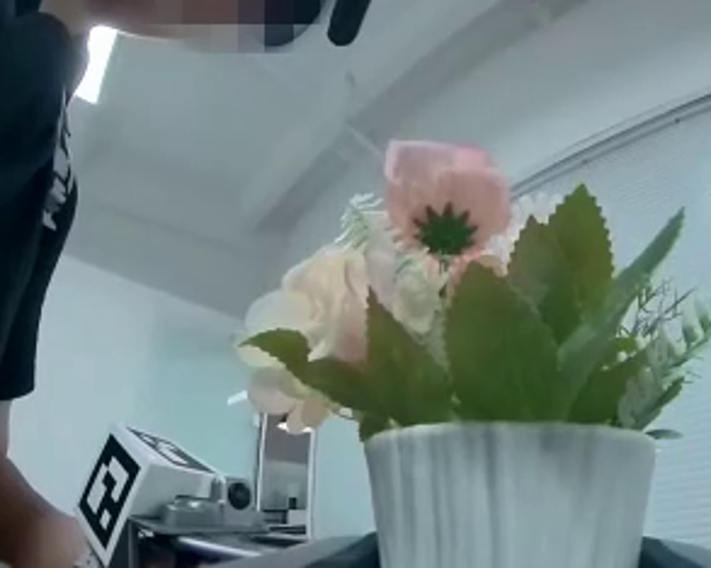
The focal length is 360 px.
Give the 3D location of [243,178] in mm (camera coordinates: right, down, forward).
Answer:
(-888, -822, 3064)

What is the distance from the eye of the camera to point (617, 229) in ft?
3.130

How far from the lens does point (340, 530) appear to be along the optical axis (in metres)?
1.466

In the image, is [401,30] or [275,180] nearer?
[401,30]

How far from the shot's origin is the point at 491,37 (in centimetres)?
193.9

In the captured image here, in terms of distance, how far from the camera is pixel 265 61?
7.334 feet

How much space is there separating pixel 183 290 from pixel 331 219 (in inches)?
51.69

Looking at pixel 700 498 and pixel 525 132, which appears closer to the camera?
pixel 700 498

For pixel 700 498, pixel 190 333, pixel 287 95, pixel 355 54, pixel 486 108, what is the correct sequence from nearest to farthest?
1. pixel 700 498
2. pixel 486 108
3. pixel 355 54
4. pixel 287 95
5. pixel 190 333

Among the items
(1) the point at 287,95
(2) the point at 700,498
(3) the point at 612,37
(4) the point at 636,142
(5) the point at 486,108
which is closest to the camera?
(2) the point at 700,498

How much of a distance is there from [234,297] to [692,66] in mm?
3256

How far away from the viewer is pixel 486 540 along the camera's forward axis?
0.053 m

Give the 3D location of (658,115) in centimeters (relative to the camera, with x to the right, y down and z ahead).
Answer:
(96.1, -65.3, 95.1)

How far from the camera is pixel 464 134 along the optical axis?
185.9 cm

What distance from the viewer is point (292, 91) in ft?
7.807

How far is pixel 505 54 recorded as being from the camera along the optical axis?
1905mm

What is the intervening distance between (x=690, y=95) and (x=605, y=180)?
44.2 centimetres

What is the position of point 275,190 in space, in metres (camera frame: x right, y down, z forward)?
(-0.625, -0.712, 3.007)

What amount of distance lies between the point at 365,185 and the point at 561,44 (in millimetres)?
1475

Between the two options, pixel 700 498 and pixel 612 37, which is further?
pixel 612 37

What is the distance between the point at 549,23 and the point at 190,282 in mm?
3062

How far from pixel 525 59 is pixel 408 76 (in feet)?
2.434

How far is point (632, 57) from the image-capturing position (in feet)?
3.882
